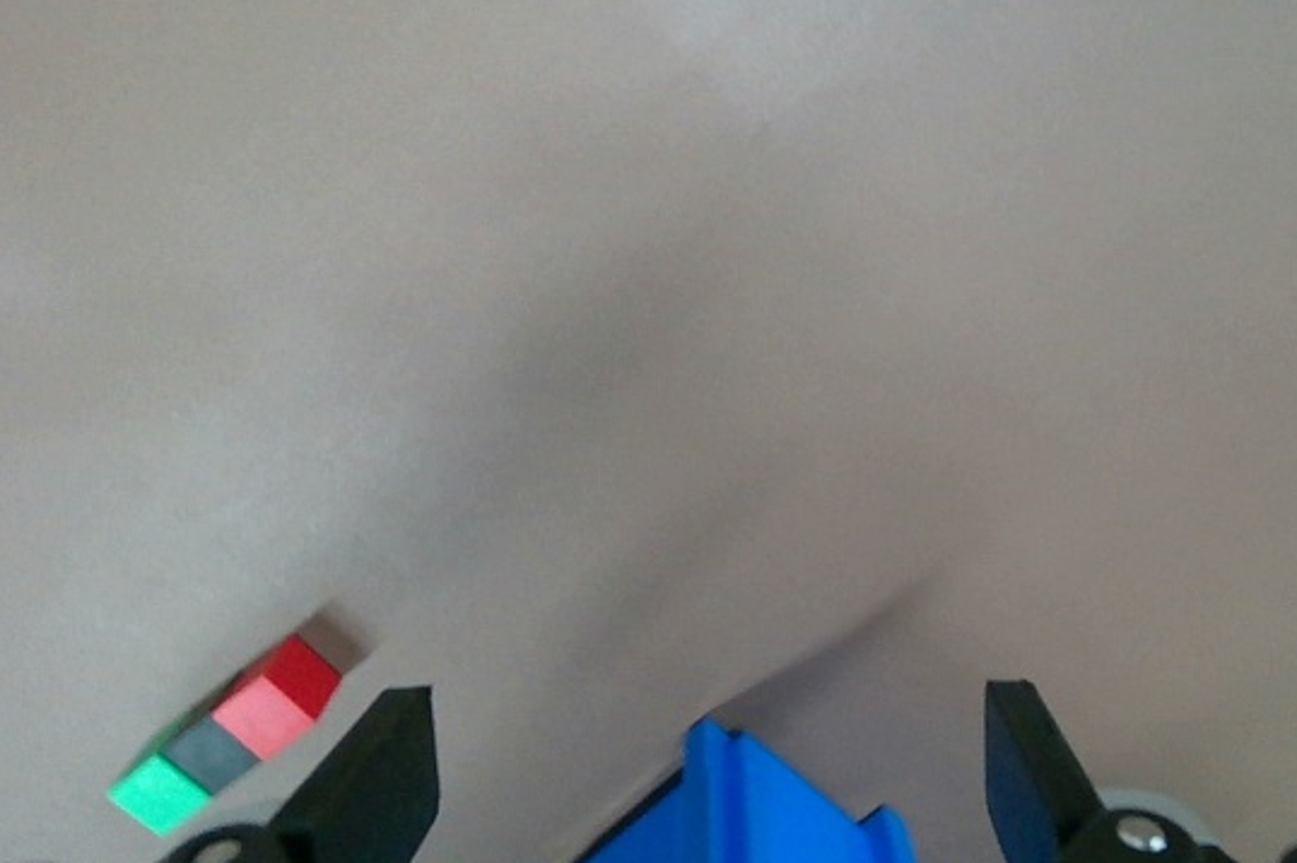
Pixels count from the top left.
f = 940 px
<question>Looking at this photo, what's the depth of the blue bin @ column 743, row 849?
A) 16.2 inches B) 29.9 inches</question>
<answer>A) 16.2 inches</answer>
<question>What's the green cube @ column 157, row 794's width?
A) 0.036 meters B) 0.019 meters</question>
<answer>A) 0.036 meters</answer>
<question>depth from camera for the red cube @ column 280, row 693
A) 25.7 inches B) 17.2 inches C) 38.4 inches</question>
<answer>B) 17.2 inches</answer>
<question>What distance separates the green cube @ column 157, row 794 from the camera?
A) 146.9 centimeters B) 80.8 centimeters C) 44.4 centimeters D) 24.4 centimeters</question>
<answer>C) 44.4 centimeters</answer>
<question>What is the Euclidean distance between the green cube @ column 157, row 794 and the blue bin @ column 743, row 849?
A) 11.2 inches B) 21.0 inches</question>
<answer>A) 11.2 inches</answer>
